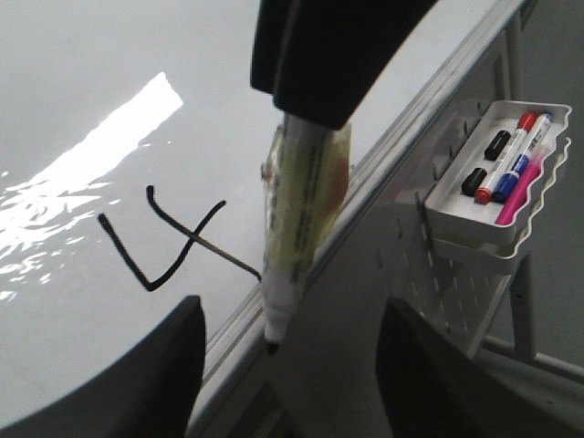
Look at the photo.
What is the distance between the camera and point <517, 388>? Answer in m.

0.971 meters.

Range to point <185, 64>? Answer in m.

0.283 meters.

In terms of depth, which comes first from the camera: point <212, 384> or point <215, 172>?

Point <212, 384>.

